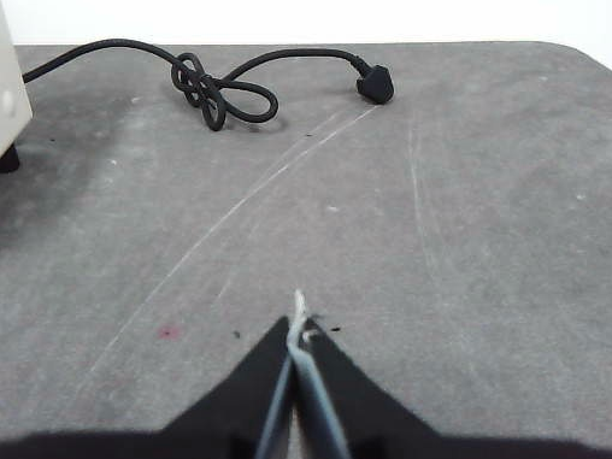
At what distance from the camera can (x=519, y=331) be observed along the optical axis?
290 millimetres

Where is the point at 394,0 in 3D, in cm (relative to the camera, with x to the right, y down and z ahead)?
(11.1, -28.7, 68.1)

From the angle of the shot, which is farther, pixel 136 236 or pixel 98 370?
pixel 136 236

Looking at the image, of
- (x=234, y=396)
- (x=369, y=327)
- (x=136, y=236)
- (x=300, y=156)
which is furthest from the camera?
(x=300, y=156)

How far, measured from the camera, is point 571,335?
289mm

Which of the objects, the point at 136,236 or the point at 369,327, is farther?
the point at 136,236

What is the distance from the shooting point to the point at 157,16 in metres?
0.68

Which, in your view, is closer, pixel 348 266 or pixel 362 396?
pixel 362 396

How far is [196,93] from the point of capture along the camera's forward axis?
50.2cm

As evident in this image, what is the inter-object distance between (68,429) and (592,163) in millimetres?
421

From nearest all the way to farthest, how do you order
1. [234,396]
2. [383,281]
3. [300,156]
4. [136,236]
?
[234,396] → [383,281] → [136,236] → [300,156]

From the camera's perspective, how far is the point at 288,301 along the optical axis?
0.31m

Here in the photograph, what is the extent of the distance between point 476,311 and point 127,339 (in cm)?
18.8

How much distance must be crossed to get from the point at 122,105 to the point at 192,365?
34.8 cm

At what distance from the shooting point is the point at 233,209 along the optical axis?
38.4 centimetres

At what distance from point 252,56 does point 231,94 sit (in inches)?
5.28

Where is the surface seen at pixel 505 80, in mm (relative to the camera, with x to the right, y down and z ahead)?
(221, -166, 606)

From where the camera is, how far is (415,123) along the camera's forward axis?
1.675ft

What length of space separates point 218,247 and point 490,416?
18.5 cm

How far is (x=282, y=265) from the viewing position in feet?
1.09

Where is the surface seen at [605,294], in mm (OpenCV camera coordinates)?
(171, 37, 316)

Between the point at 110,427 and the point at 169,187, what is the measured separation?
206 mm

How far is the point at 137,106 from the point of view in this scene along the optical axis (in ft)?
1.74
